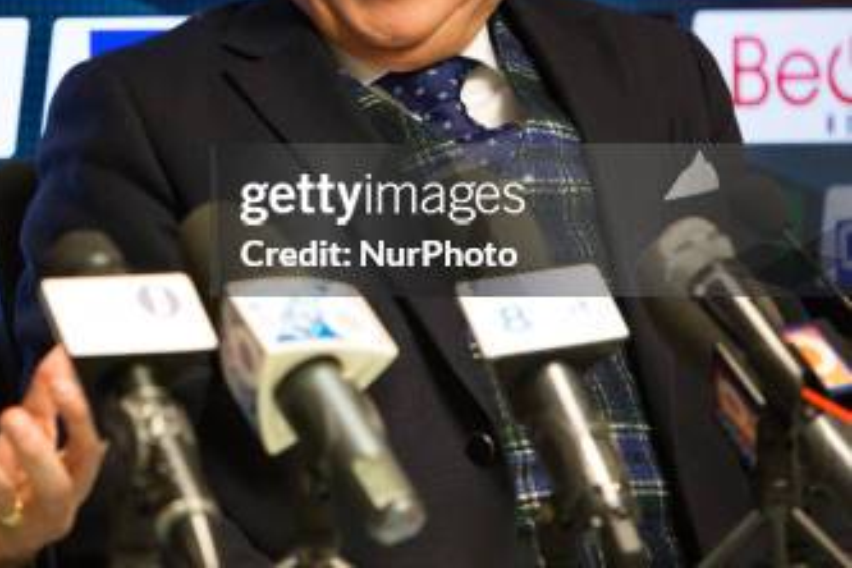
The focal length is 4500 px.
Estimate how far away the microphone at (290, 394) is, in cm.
208.9
